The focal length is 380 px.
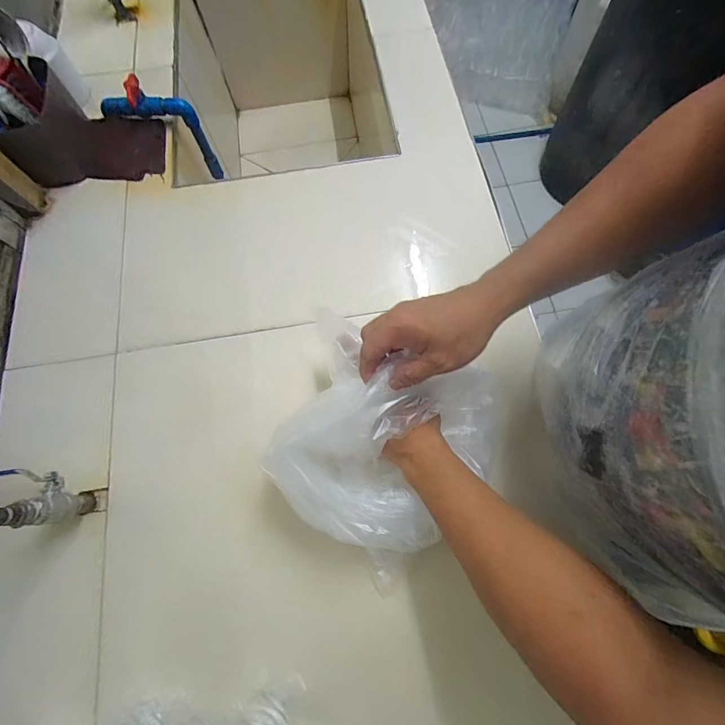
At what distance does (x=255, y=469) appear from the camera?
0.564 meters

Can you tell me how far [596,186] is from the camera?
0.312 m

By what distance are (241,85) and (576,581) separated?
4.970 ft

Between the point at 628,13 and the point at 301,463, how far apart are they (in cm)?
166.0

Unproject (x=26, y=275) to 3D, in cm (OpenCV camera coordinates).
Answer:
(-56.3, -14.6, 62.8)

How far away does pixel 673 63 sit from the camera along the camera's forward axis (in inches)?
51.22

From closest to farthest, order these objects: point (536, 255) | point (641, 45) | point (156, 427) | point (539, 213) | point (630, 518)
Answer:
point (630, 518) < point (536, 255) < point (156, 427) < point (641, 45) < point (539, 213)

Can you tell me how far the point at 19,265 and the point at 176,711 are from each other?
68.0cm

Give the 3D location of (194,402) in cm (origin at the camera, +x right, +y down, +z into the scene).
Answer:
(-24.5, 5.9, 54.7)

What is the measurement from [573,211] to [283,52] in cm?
125.4

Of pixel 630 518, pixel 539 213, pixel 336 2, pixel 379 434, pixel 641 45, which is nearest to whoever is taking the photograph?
pixel 630 518

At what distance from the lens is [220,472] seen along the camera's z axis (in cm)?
54.9

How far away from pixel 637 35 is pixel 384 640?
1.829 meters

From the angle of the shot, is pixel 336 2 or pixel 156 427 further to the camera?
pixel 336 2

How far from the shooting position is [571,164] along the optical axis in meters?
1.737

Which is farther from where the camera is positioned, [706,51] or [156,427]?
[706,51]

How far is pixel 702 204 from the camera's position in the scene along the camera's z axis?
0.964ft

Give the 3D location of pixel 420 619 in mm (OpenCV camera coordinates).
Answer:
(78, 345, 505)

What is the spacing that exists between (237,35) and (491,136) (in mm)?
1305

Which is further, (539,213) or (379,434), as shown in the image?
(539,213)

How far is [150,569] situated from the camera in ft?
1.567

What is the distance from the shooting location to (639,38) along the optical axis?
1.234 meters

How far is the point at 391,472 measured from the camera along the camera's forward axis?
44.1 centimetres
